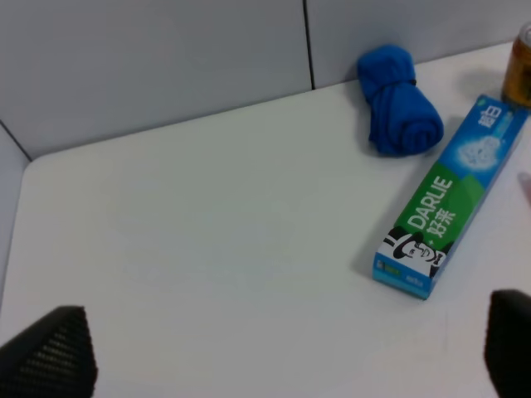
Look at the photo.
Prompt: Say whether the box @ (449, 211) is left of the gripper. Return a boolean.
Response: false

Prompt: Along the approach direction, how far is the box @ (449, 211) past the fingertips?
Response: Along the tool axis, the box @ (449, 211) sits beyond the tool tip by 13.2 inches.

